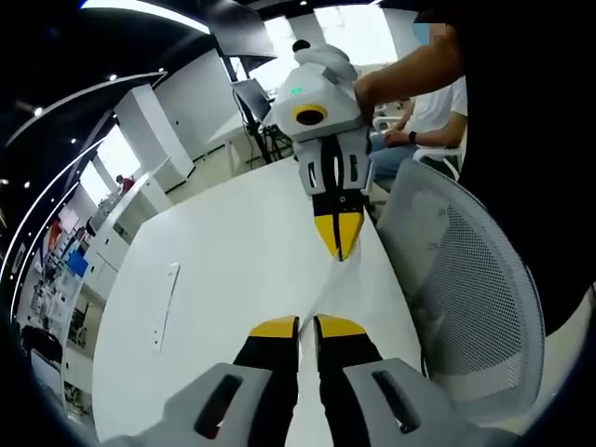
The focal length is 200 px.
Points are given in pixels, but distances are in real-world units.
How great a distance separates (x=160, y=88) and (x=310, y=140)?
17.389ft

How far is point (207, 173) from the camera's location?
333.1 centimetres

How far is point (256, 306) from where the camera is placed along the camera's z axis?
36.6 cm

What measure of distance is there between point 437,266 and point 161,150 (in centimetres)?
435.6

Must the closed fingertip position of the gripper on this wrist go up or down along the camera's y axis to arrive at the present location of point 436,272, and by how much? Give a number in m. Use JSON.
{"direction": "down", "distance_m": 0.029}

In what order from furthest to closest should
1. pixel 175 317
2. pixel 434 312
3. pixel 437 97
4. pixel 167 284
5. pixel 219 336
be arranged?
pixel 437 97
pixel 167 284
pixel 175 317
pixel 219 336
pixel 434 312

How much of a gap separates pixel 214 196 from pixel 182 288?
0.434 meters

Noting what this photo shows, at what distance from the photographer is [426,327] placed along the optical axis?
0.253 meters

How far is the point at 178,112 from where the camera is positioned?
338.1 cm

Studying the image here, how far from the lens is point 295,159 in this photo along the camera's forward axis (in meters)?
0.757

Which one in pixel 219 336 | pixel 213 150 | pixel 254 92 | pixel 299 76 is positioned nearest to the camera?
pixel 299 76

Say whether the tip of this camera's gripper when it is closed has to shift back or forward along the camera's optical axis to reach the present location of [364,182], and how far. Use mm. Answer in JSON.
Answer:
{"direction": "forward", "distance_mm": 48}

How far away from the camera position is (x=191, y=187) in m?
3.117

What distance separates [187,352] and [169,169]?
157.55 inches

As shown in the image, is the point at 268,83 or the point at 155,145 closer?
the point at 155,145

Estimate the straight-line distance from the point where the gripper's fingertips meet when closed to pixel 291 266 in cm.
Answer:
29.2

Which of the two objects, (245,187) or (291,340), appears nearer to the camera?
(291,340)

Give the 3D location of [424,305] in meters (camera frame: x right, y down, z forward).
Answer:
(0.208, 0.142, 0.273)

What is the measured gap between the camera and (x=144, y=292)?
0.491m

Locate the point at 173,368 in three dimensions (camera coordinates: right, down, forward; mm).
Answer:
(-300, 334, 287)

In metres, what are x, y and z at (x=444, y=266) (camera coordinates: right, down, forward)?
(0.219, 0.067, 0.244)

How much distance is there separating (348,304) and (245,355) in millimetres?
282

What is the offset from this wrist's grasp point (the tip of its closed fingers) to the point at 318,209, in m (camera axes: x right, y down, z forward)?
(0.018, -0.065, 0.069)

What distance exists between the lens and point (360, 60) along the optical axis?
3092 millimetres

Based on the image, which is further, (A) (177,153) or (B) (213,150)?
(B) (213,150)

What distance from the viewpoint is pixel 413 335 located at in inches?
9.39

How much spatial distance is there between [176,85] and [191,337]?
16.641 ft
